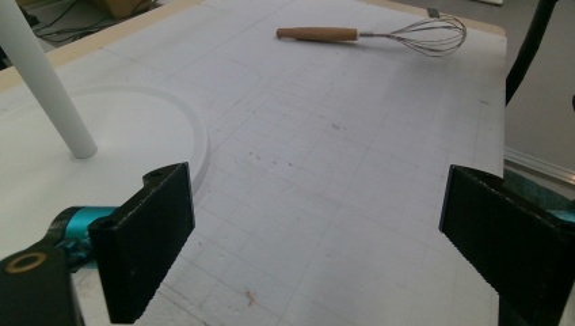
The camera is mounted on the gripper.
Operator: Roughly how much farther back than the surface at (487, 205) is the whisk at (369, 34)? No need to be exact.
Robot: 38 centimeters
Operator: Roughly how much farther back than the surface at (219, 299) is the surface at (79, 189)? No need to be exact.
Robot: 4 centimeters
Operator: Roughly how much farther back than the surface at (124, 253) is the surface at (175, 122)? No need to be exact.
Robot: 23 centimeters
